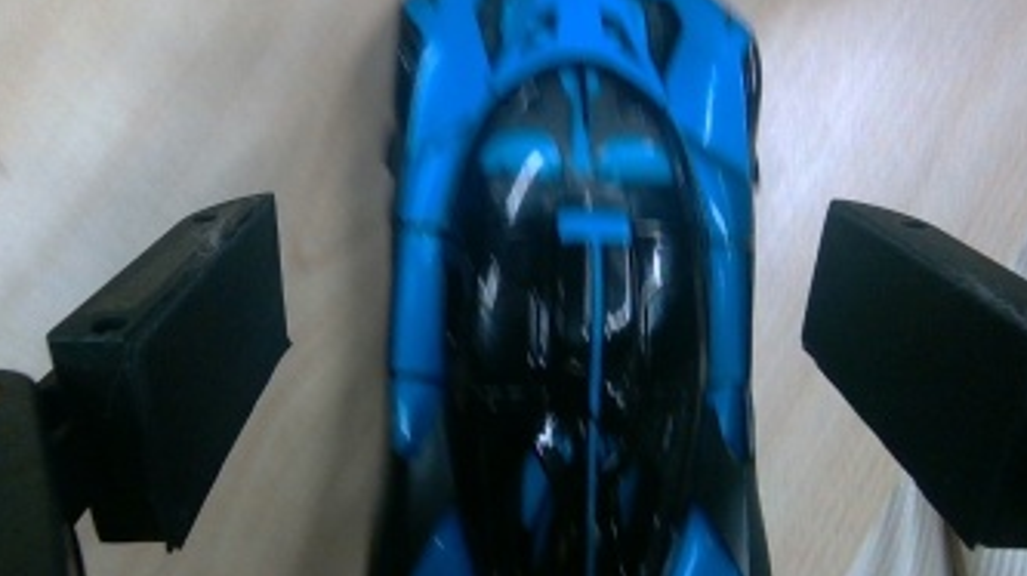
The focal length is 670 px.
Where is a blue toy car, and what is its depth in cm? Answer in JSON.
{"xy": [572, 466], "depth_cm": 10.5}
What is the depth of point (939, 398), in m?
0.073
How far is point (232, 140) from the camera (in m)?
0.137
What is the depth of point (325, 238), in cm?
13.6
